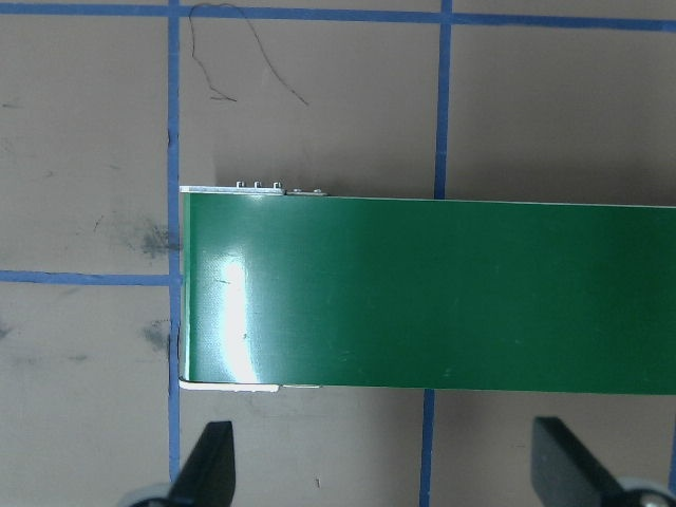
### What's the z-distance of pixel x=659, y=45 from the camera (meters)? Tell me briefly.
Looking through the camera, pixel x=659, y=45 is about 0.435 m away.

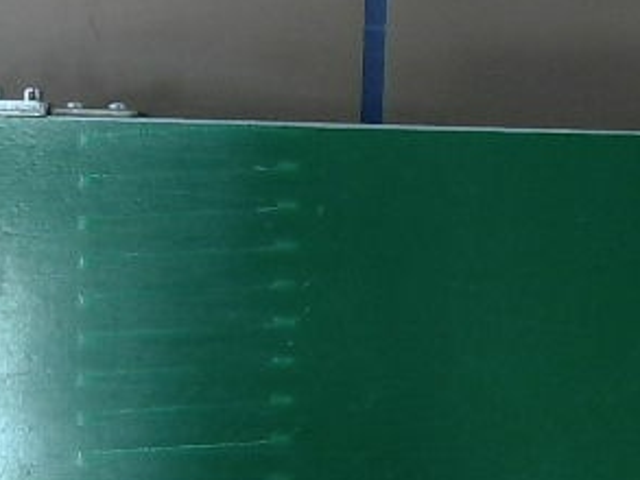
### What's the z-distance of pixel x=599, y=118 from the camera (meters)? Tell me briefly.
Looking through the camera, pixel x=599, y=118 is about 0.464 m away.

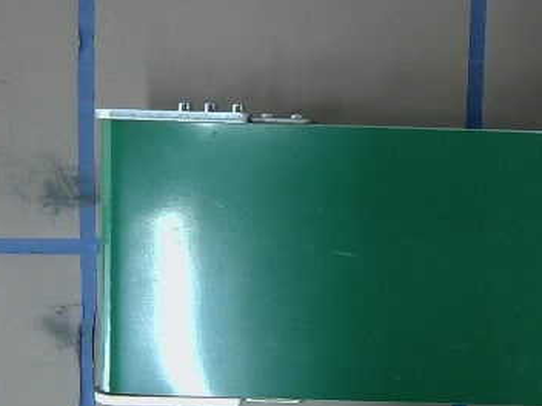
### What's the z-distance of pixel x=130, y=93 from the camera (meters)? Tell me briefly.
Looking through the camera, pixel x=130, y=93 is about 0.455 m away.

